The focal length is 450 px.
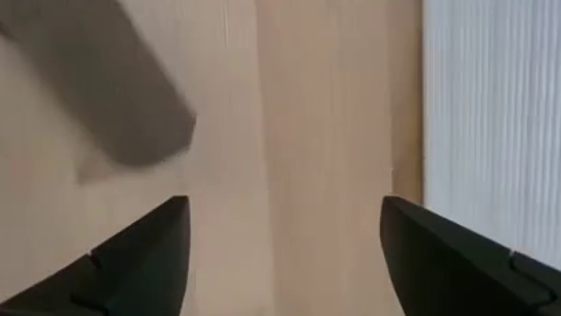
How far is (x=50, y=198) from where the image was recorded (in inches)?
6.99

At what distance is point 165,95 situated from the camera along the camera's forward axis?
0.653 feet

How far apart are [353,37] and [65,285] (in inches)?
8.91

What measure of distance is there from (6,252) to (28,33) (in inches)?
3.42

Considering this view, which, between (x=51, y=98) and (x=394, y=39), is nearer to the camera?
(x=51, y=98)

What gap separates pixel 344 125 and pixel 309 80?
0.04 m

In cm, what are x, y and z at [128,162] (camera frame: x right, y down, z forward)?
(-6.8, 0.2, 19.4)

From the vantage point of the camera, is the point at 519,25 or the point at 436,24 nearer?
the point at 519,25

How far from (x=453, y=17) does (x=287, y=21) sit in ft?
0.34

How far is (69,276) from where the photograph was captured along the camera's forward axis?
0.209 ft

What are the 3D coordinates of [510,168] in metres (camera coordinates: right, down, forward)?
(0.128, 0.005, 0.256)

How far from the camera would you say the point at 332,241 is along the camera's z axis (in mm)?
273

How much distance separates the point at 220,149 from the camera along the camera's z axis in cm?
22.0

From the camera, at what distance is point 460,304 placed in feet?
0.25

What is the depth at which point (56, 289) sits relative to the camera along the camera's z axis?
6.0 centimetres

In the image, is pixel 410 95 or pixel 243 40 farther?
pixel 410 95

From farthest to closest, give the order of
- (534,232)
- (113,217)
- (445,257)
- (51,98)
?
(534,232), (113,217), (51,98), (445,257)

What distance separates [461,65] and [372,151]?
72 mm

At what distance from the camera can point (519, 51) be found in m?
0.23

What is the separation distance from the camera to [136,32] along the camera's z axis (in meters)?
0.19

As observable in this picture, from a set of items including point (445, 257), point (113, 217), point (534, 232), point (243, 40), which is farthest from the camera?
point (534, 232)

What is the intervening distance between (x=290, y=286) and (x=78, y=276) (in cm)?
20.6

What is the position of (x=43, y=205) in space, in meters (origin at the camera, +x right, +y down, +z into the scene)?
(-0.098, 0.020, 0.177)
